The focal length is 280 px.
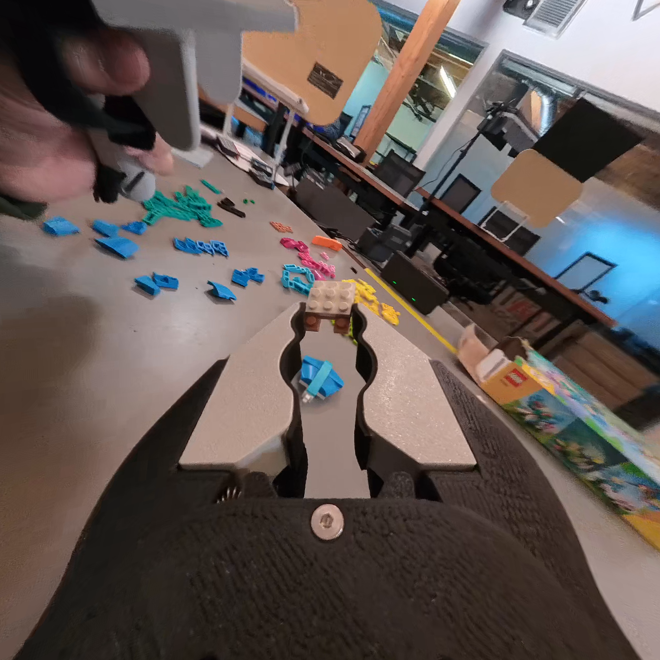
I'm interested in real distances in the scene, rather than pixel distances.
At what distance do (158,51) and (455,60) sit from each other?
512.3cm

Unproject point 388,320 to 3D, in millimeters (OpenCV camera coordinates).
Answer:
(87, -14, 410)

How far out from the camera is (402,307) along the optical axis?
1.631 ft

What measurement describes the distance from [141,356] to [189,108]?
0.14 meters

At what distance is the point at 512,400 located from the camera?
38.7cm

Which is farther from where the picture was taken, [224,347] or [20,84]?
[224,347]

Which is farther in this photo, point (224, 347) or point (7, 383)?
point (224, 347)

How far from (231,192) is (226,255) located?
22.5cm

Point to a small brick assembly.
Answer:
(331, 301)

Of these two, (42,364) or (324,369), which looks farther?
(324,369)

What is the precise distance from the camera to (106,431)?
0.13m

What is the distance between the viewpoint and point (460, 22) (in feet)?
10.50

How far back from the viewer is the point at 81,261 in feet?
0.66

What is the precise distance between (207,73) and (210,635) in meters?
0.23

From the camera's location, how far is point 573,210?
2.97 metres

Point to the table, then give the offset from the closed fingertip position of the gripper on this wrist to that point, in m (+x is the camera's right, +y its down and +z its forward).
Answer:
(143, 339), offset (-0.122, 0.020, 0.027)

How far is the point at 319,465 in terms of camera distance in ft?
0.59

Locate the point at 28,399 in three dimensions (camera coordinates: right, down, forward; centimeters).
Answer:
(-13.9, 3.2, 12.8)

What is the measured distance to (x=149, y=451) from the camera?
0.07m
